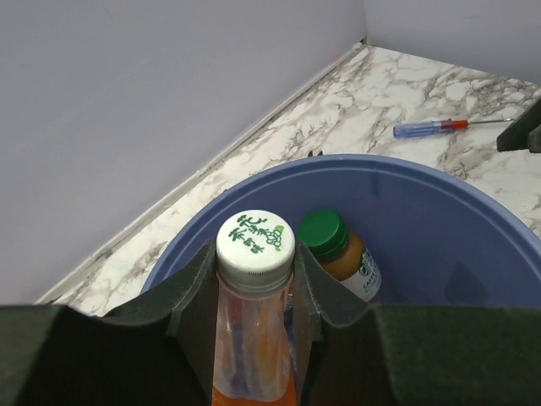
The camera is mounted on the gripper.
**Question:** Distance, the surface at (487, 35) to the green cap at (340, 250) (cm)?
**Answer:** 63.8 cm

**Question:** Distance from camera to the blue bin at (439, 190): does it exceed 40 cm? Return a boolean.
**Answer:** false

**Question:** The screwdriver at (431, 128): less than 40 cm from camera? Return a boolean.
**Answer:** false

**Question:** Is the surface at (266, 234) at a shallower depth than the green cap at (340, 250)? Return a boolean.
**Answer:** true

**Question:** For the surface at (420, 197) and the surface at (178, 212), which is farther from the camera?
**Answer:** the surface at (178, 212)

**Question:** Which of the surface at (487, 35) and the surface at (31, 150) is the camera farther from?
**Answer:** the surface at (487, 35)

**Question:** How far away from the viewer does the surface at (226, 296) sit (cm)?
**Answer:** 12.9 cm

**Question:** Need depth of the surface at (147, 226) from the camera. (Unit: cm)
**Answer:** 66.6 cm

